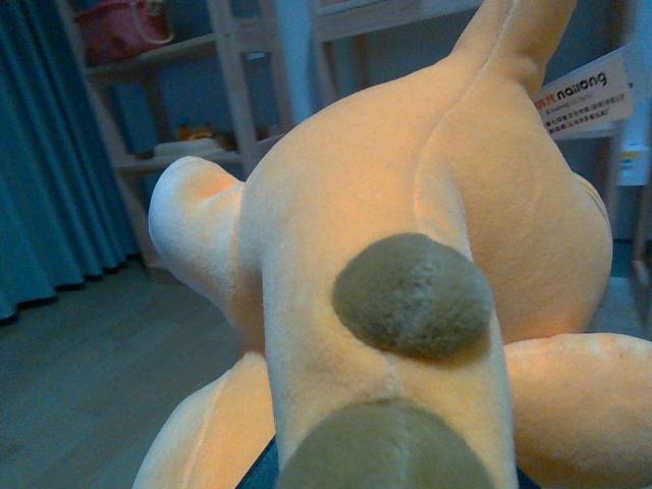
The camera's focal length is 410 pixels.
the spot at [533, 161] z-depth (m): 0.111
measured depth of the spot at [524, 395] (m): 0.099
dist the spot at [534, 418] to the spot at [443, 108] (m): 0.082
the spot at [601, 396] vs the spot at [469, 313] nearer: spot at [469, 313]
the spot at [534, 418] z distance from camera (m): 0.097
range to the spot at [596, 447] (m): 0.093
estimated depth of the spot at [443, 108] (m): 0.108
